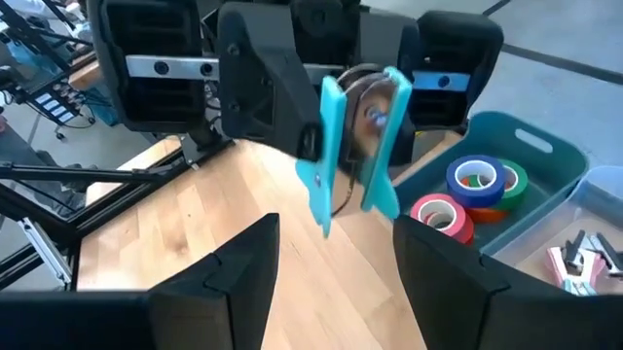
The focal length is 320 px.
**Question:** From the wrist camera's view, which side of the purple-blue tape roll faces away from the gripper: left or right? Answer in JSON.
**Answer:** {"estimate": "right"}

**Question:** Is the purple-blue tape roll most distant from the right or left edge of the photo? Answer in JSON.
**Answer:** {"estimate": "left"}

